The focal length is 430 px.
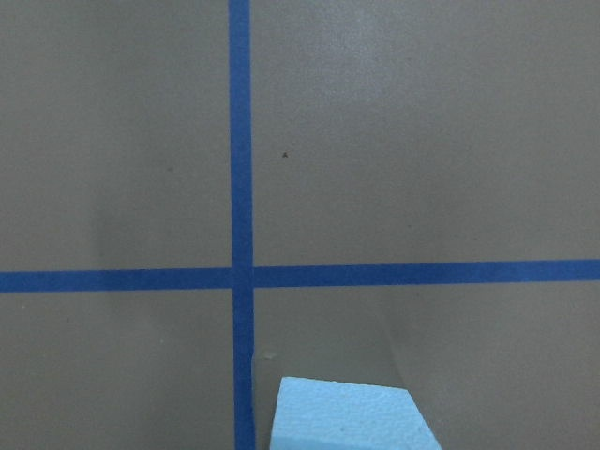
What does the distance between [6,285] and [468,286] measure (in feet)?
0.724

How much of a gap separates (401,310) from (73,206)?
16.4 cm

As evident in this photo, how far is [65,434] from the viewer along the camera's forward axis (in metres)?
0.207

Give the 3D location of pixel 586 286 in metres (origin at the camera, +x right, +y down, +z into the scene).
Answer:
(0.136, 0.030, 0.204)

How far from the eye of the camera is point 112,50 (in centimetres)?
20.5

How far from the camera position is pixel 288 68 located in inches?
8.06

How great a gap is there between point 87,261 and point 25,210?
38 mm

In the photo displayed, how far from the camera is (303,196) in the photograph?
20.5 centimetres

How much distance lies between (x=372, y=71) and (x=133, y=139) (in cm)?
11.8

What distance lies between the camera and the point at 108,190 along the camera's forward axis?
206 millimetres

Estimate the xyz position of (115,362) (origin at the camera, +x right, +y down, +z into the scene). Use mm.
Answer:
(-88, 66, 206)

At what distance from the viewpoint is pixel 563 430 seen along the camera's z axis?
0.205 m

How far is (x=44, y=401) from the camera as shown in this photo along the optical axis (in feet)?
0.679

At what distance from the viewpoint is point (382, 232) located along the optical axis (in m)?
0.205

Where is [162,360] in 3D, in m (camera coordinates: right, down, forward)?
(-0.066, 0.065, 0.206)

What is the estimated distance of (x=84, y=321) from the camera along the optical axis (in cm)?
20.6

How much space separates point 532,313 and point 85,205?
0.218 meters

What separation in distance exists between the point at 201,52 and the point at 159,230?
0.283 ft
